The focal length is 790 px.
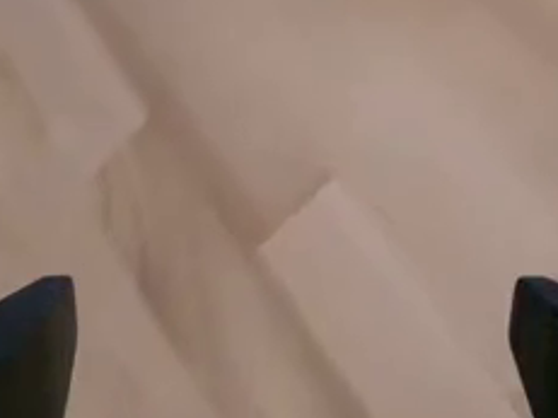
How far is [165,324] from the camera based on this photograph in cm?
31.3

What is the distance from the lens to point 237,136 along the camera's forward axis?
1.026 ft

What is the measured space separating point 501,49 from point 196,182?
127 mm

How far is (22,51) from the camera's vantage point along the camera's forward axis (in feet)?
1.240

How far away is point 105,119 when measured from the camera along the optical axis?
34.6 centimetres

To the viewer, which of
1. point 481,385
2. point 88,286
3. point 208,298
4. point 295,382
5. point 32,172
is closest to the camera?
point 481,385

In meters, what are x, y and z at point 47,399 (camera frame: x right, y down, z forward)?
(-0.028, 0.023, 0.093)

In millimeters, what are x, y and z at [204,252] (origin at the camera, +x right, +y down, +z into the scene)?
(-30, 17, 311)

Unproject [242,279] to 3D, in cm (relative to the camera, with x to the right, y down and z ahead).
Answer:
(-1.4, 2.6, 30.1)

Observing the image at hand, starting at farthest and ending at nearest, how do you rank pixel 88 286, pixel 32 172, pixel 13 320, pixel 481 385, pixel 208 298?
pixel 32 172 → pixel 88 286 → pixel 208 298 → pixel 481 385 → pixel 13 320

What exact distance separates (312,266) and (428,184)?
51mm

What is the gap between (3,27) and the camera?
0.388 metres

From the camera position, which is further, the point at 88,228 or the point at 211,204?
the point at 88,228

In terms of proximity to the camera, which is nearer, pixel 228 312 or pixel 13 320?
pixel 13 320

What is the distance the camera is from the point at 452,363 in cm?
26.1

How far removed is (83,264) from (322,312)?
0.375 ft

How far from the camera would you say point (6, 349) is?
3.14 inches

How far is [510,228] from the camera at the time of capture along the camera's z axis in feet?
0.852

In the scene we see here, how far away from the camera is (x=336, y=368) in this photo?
10.95 inches

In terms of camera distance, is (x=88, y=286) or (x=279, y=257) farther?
(x=88, y=286)

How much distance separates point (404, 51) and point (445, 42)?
0.015 meters

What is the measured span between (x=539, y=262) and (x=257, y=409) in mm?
112

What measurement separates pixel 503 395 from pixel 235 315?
0.329 ft
